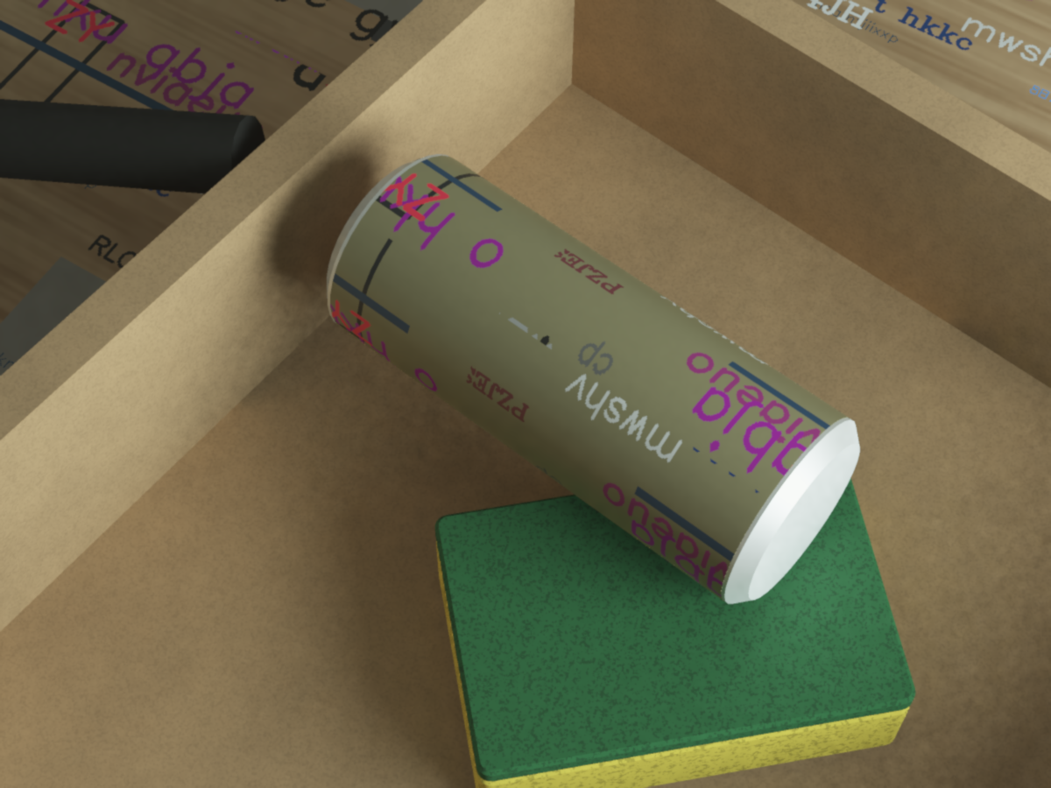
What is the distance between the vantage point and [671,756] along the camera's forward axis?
0.459m

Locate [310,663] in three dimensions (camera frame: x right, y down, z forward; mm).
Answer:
(-56, 70, 495)

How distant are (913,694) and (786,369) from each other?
0.117 metres

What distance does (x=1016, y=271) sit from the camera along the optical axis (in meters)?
0.512

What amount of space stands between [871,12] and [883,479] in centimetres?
17.3

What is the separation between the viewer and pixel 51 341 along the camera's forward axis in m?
0.460

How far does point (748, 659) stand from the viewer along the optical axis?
1.515 feet

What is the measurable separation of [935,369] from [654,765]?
0.498 feet

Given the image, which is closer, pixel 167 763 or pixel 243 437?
pixel 167 763

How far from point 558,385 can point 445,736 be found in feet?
0.332

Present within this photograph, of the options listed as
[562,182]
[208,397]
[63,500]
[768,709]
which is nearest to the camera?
[768,709]

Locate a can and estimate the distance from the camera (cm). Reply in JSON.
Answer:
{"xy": [591, 376], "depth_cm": 44.5}

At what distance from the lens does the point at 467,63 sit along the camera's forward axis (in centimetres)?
52.8

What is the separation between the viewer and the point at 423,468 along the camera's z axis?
1.719 ft

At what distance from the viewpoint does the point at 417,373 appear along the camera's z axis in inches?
18.70

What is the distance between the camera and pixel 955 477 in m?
0.523

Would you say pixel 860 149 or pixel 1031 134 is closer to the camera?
pixel 860 149

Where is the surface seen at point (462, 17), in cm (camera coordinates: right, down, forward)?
(-1.7, -10.2, 51.3)
